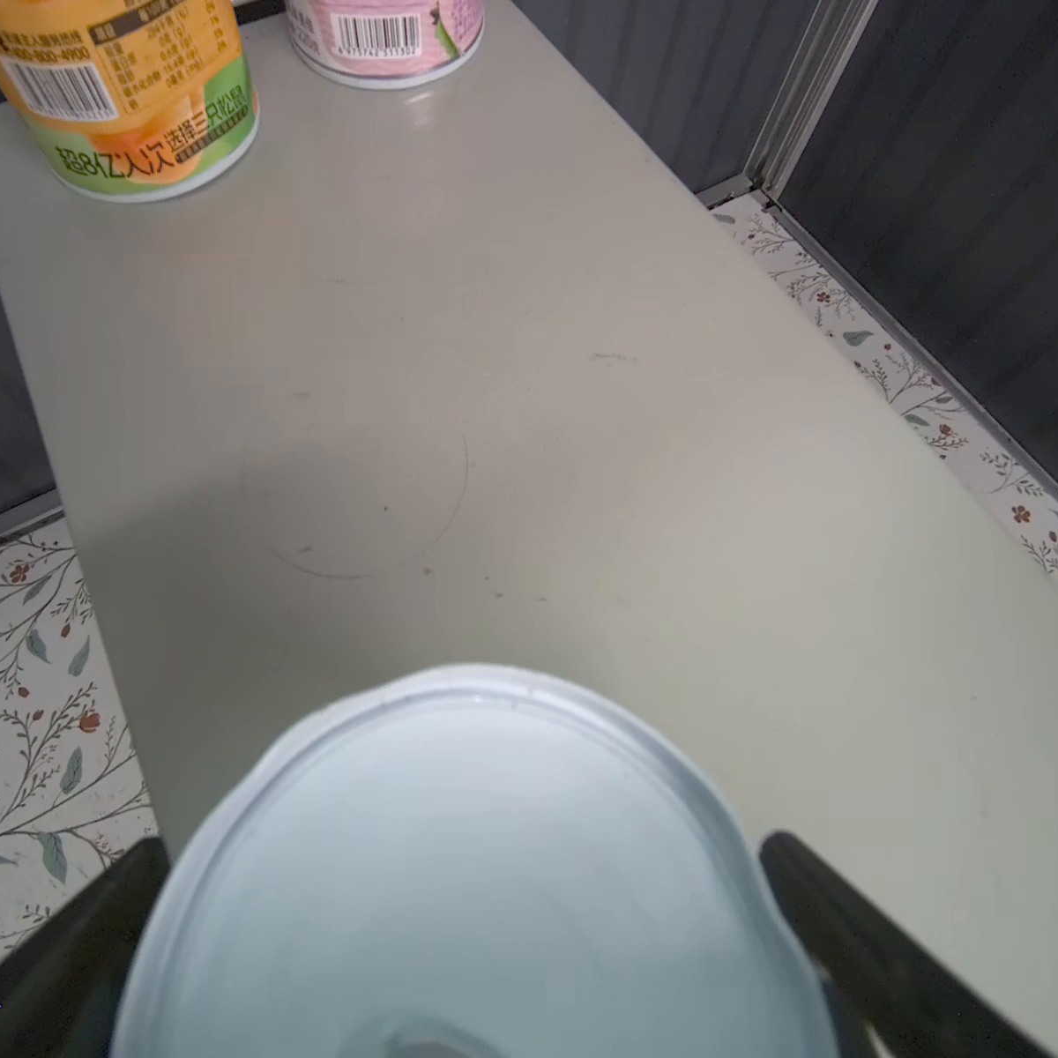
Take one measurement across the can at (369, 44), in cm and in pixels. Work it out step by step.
Actual span ≈ 6.7 cm
Edges: (294, 44), (478, 44)
Apparent span = 478 − 294 = 184 px
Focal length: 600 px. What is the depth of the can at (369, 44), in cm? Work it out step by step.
Distance from the camera = focal length × actual span ÷ apparent span = 600 × 6.7 ÷ 184 = 21.8 cm
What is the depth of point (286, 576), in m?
0.147
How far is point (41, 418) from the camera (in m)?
0.163
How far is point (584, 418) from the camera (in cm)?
16.4
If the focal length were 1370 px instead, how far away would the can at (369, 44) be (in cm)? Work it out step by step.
Distance from the camera = focal length × actual span ÷ apparent span = 1370 × 6.7 ÷ 184 = 49.9 cm
